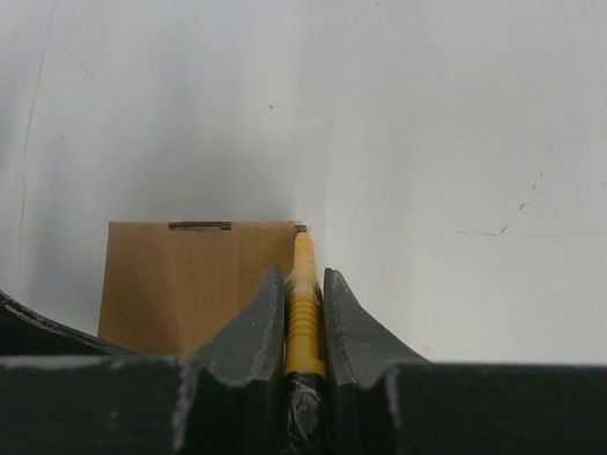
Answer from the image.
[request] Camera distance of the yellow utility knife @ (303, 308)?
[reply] I'd estimate 4.6 in.
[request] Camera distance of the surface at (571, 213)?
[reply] I'd estimate 10.6 in.
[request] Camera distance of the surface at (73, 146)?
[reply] I'd estimate 11.3 in.
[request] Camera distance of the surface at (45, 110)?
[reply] I'd estimate 11.6 in.
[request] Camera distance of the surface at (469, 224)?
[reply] I'd estimate 10.6 in.
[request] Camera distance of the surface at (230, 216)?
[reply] I'd estimate 10.7 in.
